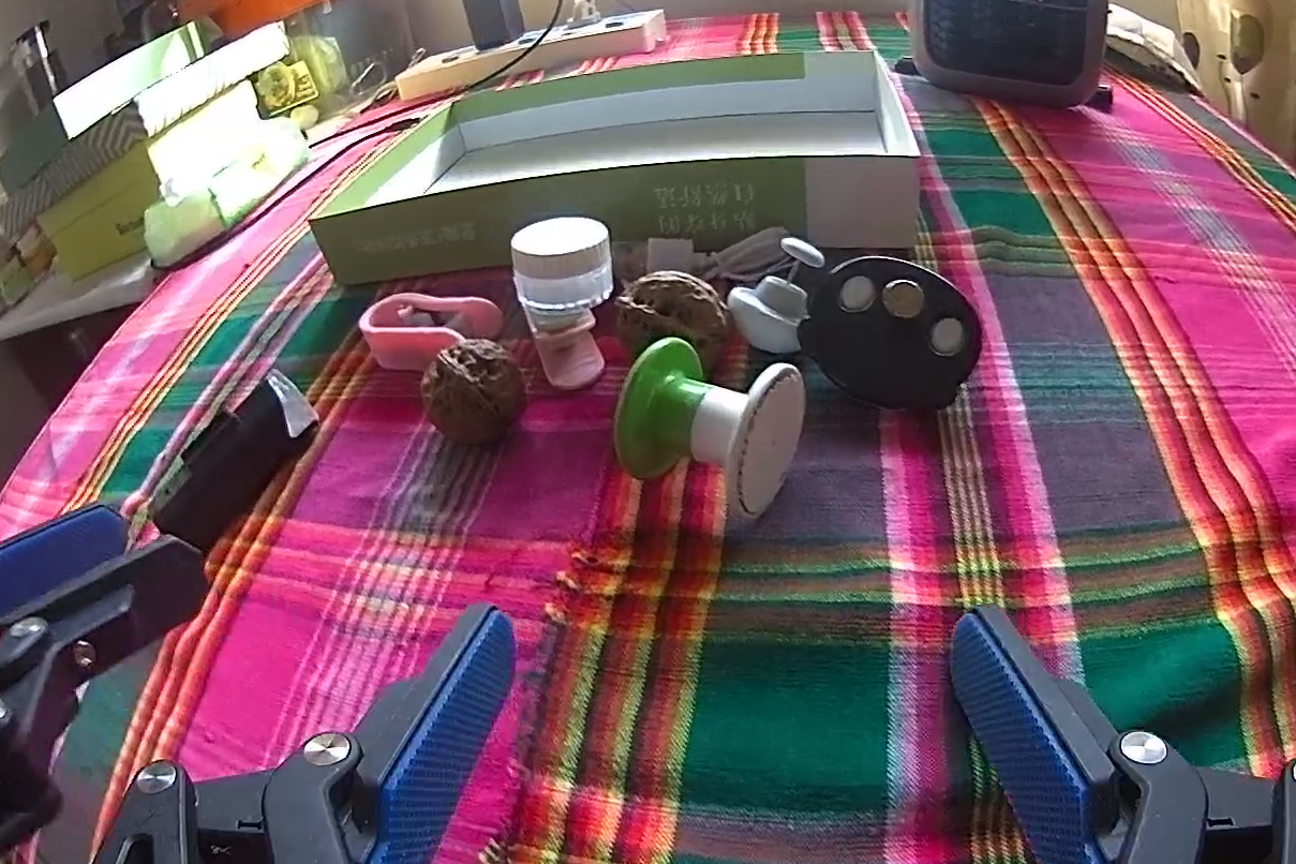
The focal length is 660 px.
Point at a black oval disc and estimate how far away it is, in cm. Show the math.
Location: (893, 342)
Endpoints: (813, 293), (970, 372)
Apparent size = √((970 − 813)² + (372 − 293)²) = 176 px
Actual size ≈ 4.6 cm
Depth = focal length × actual size ÷ apparent size = 660 × 4.6 ÷ 176 = 17.2 cm
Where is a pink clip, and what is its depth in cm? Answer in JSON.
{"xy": [427, 326], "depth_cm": 20.0}
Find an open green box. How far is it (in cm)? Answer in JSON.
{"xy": [646, 170], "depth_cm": 20.2}
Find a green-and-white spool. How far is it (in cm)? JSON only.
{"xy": [711, 417], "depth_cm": 13.5}
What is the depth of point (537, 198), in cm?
21.2
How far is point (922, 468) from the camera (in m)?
0.15
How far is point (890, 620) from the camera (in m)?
0.12
